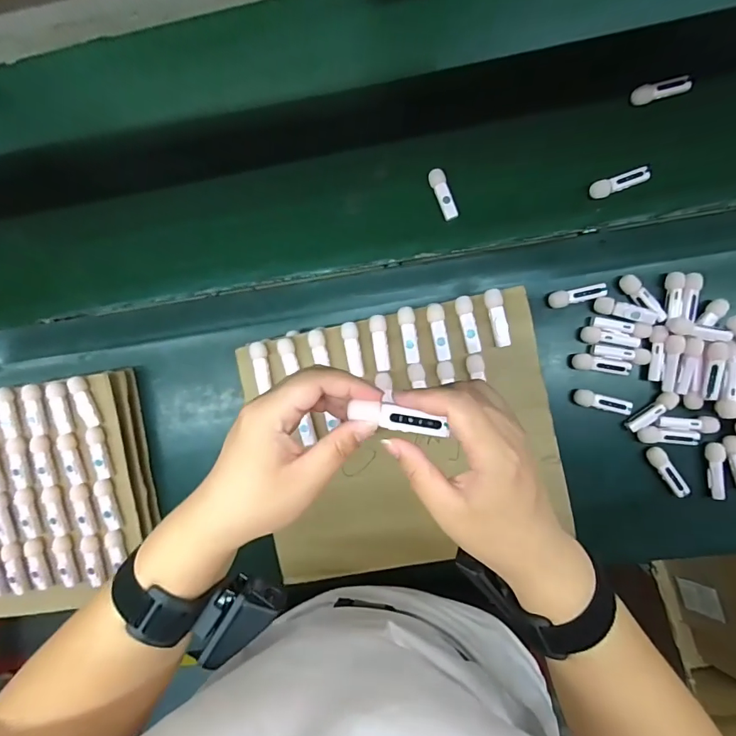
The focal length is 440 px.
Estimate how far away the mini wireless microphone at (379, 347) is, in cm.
50.5
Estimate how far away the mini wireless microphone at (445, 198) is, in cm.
55.0
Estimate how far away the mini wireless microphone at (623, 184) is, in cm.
53.0
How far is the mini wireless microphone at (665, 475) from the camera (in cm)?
52.3
